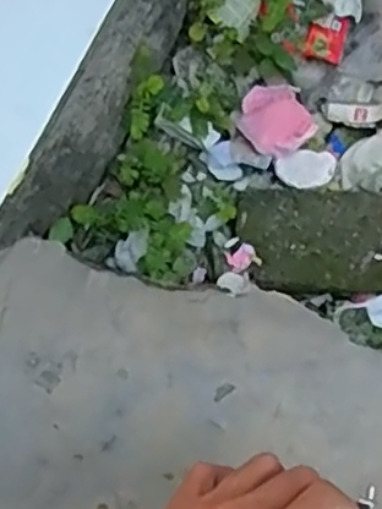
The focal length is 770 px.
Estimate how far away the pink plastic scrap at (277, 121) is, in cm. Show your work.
Endpoints: (237, 126), (316, 126)
Actual size ~ 6.7 cm
Size in pixels = 316 - 237 = 79 px
Distance from the camera = focal length * actual size / size in pixels = 770 * 6.7 / 79 = 65.3 cm
